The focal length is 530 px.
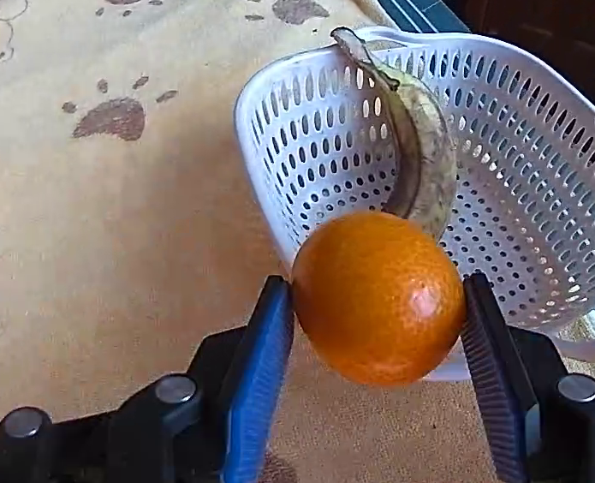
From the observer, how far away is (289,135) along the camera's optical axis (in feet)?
0.819

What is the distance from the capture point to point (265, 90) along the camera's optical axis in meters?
0.225

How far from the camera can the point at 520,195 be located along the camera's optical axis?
0.266 m

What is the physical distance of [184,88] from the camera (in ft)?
1.038

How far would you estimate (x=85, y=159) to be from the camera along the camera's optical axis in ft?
0.926

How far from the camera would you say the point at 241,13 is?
1.200 feet

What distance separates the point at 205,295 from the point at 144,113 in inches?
5.01

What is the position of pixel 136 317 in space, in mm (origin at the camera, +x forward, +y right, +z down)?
(234, -74, 36)

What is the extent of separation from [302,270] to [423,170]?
0.144 metres

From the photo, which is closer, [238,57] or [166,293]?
[166,293]

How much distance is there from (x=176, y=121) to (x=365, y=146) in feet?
0.373

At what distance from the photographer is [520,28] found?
4.686ft

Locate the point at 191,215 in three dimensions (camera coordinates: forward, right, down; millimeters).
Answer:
(267, -54, -12)

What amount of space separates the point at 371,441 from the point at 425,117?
0.499 ft

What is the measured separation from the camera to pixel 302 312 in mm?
117

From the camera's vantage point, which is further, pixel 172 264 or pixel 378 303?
pixel 172 264

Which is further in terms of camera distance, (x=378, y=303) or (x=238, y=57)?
(x=238, y=57)

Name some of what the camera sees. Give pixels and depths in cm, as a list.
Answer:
- spotted banana (424, 146): 24.6 cm
- yellow paw-print towel (38, 138): 29.1 cm
- white perforated basket (562, 205): 24.3 cm
